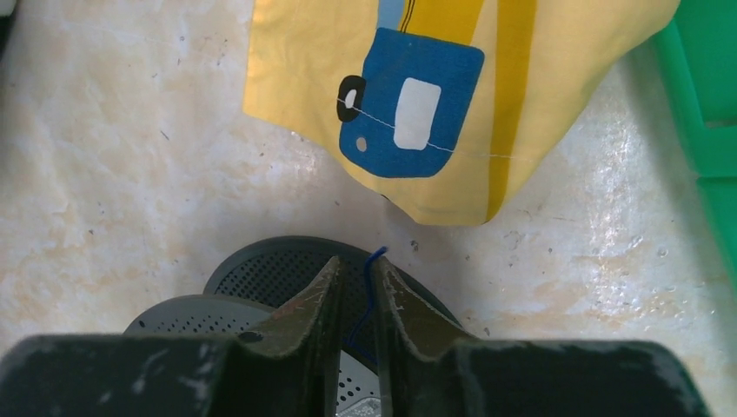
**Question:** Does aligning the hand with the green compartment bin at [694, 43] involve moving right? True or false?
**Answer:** True.

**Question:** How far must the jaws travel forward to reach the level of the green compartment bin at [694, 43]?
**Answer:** 1.5 centimeters.

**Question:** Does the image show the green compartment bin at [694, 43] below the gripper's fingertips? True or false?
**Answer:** False.

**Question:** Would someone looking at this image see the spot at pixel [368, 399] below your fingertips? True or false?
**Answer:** True.

